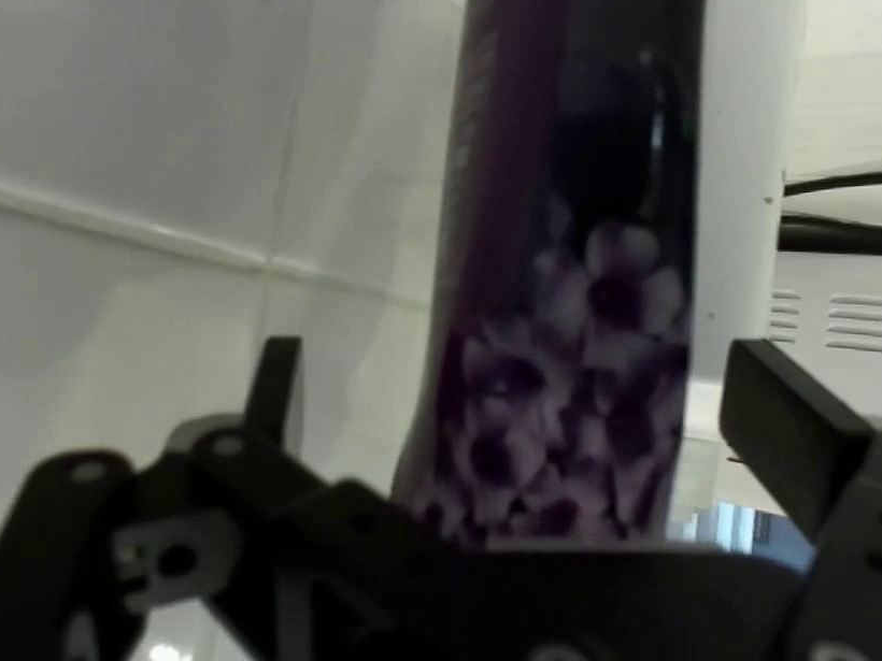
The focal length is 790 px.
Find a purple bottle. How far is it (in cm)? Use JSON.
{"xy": [543, 439], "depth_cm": 13.2}
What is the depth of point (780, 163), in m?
0.227
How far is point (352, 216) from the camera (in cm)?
24.0
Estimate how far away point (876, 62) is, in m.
0.289
